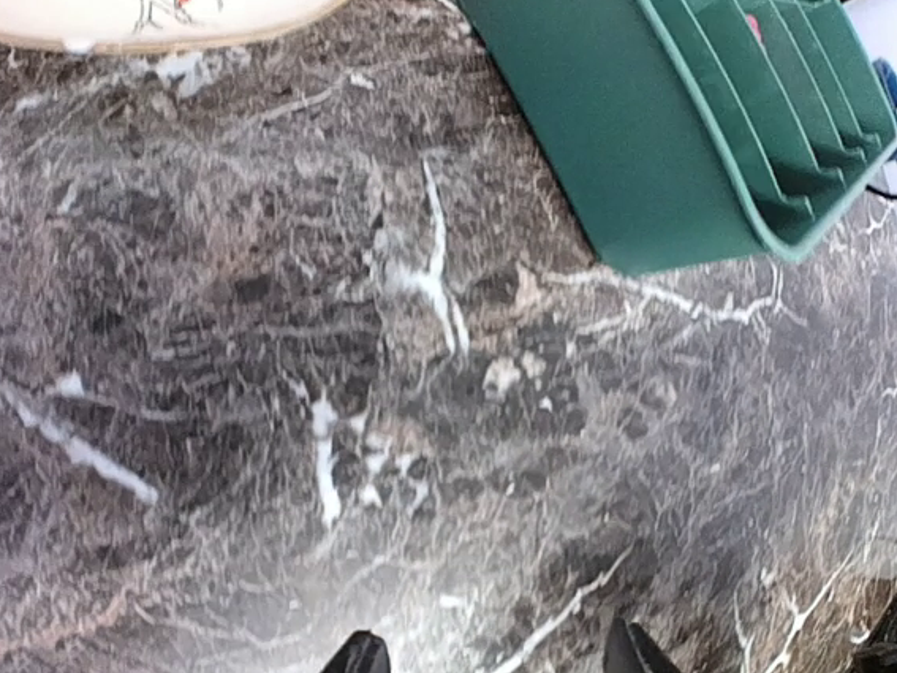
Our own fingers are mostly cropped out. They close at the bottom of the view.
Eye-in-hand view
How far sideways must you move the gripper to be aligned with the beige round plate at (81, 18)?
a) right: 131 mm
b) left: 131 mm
b)
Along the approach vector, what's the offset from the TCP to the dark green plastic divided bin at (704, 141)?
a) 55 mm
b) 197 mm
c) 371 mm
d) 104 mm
d)
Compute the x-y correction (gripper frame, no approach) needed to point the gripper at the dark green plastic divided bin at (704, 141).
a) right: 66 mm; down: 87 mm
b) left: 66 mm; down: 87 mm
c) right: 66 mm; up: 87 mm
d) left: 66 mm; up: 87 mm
c)
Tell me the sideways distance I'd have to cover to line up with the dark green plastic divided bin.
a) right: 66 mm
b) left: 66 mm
a)
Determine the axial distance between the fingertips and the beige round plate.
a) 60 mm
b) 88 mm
b)
